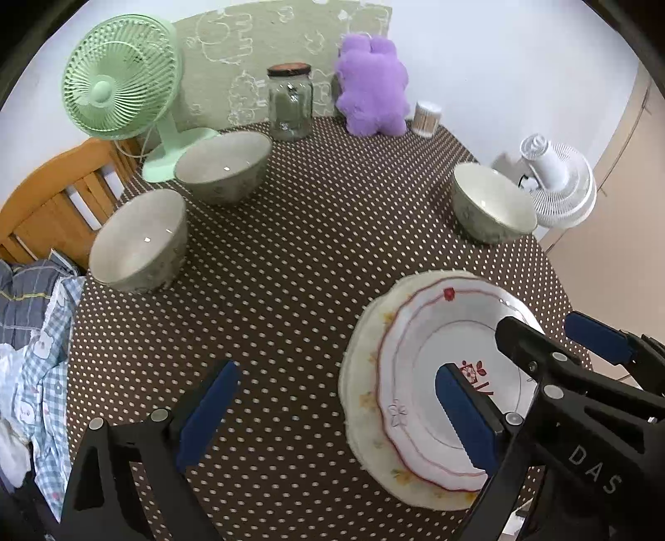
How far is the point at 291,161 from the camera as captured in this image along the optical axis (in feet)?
1.156

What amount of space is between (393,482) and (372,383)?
7.3 centimetres

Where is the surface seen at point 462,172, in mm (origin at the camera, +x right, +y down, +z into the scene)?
(160, -146, 268)

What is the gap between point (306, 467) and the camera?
0.536 ft

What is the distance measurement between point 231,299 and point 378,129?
1.277ft

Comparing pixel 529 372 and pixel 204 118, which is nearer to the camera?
pixel 529 372

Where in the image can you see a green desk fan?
(121, 79)

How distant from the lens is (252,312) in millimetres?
227

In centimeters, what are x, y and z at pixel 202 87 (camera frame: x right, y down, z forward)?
(-25.7, -39.1, 32.9)

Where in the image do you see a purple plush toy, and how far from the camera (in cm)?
(371,91), 33.5 cm

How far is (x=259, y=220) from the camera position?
28.6 centimetres

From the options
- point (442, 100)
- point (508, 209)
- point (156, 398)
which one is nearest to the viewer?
point (156, 398)

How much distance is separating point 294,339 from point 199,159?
0.858ft

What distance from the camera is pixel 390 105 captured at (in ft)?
1.157

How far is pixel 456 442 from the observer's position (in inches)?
6.08

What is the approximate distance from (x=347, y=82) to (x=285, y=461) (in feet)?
1.726

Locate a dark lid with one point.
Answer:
(289,70)

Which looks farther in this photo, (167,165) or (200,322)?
(167,165)

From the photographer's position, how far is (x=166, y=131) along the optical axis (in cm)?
30.4

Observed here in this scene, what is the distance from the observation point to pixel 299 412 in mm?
186
